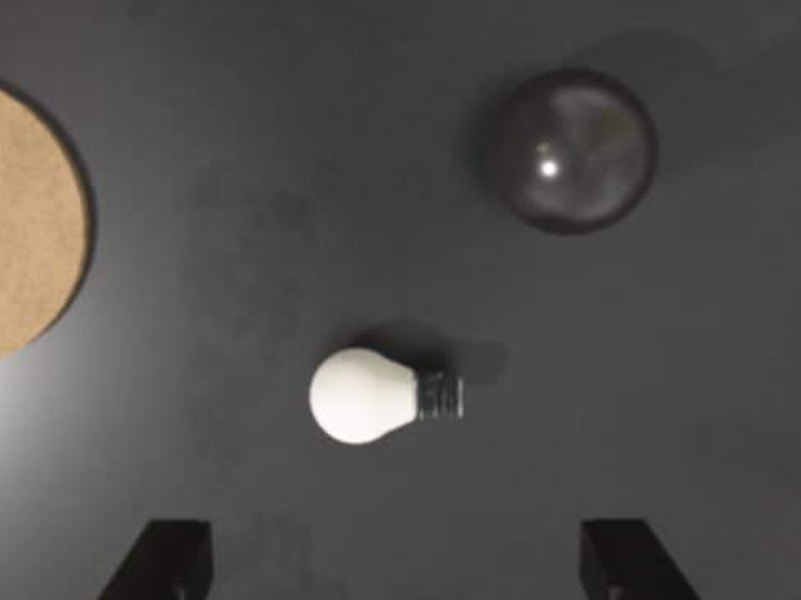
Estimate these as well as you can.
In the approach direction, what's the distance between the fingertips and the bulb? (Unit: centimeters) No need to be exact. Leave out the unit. 9
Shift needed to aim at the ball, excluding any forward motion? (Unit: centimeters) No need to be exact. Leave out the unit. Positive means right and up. [4, 6]
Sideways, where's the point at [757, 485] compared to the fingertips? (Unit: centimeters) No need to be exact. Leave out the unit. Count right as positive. 11
